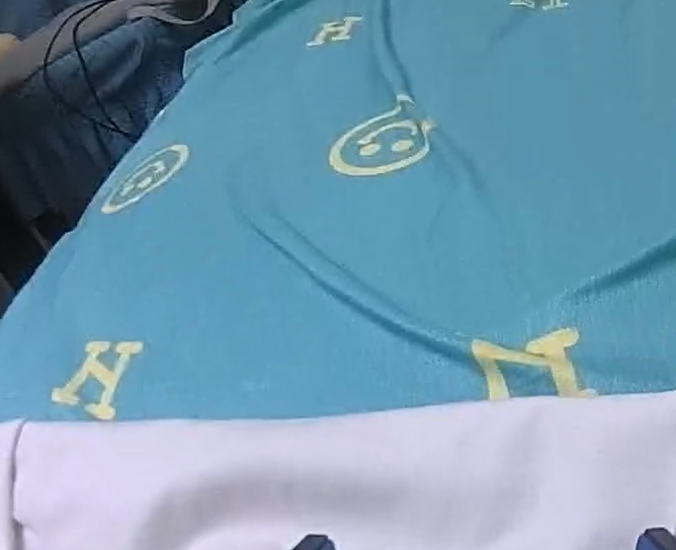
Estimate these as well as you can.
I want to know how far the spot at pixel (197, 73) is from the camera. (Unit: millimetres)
Close to 675 mm.

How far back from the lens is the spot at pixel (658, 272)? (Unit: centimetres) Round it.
25 cm from the camera.

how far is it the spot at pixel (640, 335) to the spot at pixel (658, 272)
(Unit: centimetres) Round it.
That's roughly 3 cm.

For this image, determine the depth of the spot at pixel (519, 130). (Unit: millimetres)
Depth: 368 mm.

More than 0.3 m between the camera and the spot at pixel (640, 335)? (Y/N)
N.

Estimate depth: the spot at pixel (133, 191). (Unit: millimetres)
Its depth is about 521 mm.

